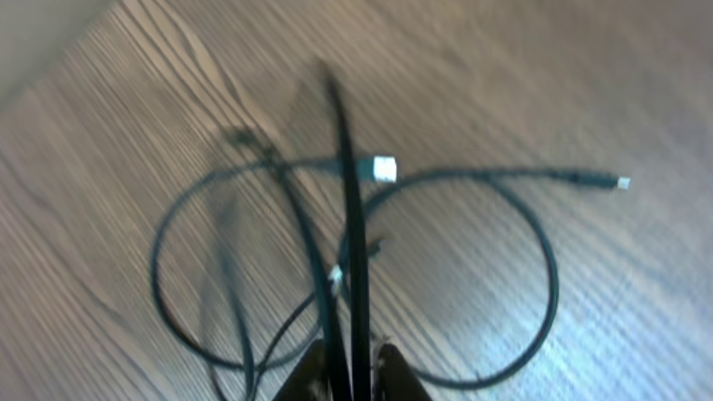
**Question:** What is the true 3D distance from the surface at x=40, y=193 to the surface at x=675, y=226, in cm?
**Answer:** 42.8 cm

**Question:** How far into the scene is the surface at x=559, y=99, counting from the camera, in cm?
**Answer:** 28.5 cm

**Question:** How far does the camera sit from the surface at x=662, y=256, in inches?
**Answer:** 10.5 in

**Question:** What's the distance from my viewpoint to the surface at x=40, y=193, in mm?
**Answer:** 343 mm

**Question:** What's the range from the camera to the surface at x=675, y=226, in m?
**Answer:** 0.266 m

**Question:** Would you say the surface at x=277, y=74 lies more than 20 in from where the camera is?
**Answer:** No

